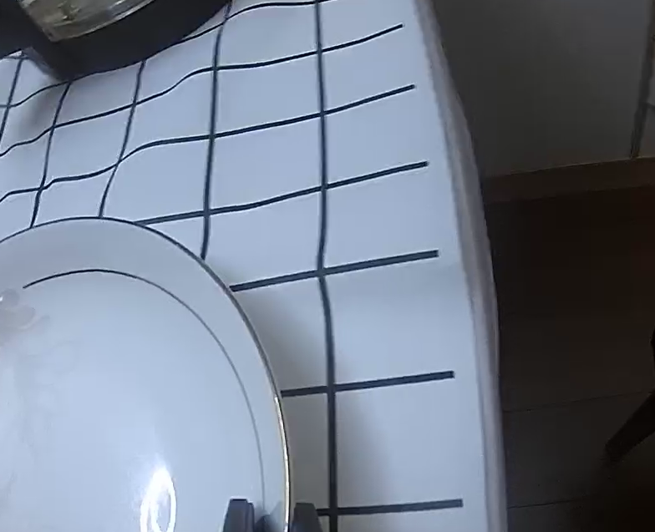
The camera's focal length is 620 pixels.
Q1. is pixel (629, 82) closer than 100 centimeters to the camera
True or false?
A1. True

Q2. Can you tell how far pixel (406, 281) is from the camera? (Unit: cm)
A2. Around 19.7 centimeters

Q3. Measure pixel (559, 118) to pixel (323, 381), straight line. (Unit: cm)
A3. Around 79.8 centimeters

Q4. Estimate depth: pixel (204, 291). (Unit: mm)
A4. Around 169 millimeters

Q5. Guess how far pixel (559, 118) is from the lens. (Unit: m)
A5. Around 0.861 meters

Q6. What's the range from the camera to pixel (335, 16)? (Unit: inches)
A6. Around 10.5 inches

